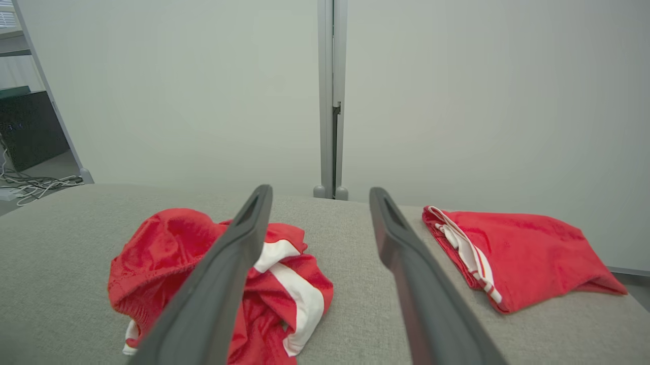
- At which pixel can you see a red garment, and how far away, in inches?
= (167, 258), 7.7 inches
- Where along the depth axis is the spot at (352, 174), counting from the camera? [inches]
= 29.4
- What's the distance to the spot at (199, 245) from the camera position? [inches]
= 8.5
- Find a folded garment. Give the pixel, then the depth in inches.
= (513, 253), 12.1 inches
